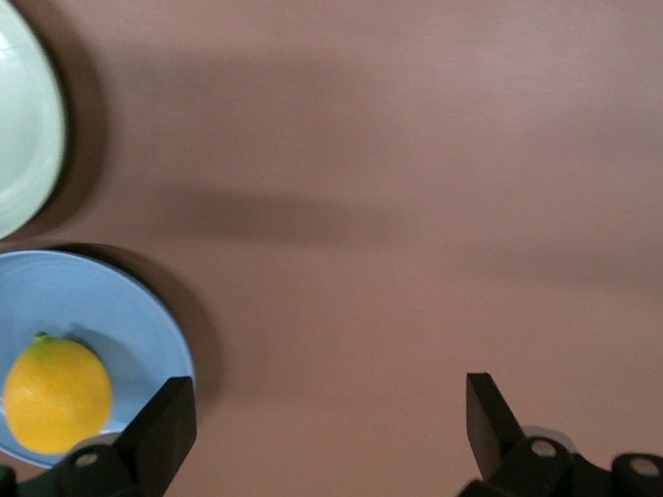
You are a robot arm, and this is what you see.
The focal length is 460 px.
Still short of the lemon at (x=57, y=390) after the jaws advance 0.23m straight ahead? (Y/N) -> N
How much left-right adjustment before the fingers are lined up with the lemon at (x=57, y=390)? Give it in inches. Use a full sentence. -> With respect to the gripper tips, the lateral displacement of the lemon at (x=57, y=390) is 8.2in left.
